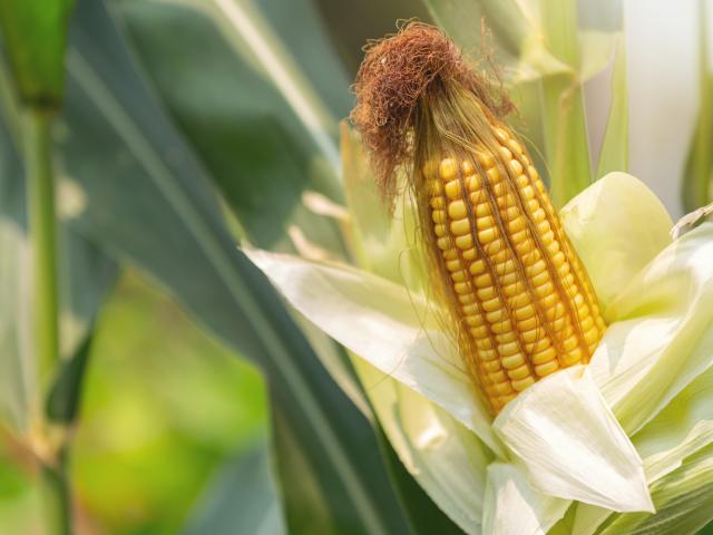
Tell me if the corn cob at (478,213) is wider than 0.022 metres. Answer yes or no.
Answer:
yes
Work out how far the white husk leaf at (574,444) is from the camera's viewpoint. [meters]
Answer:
Around 0.436 metres.
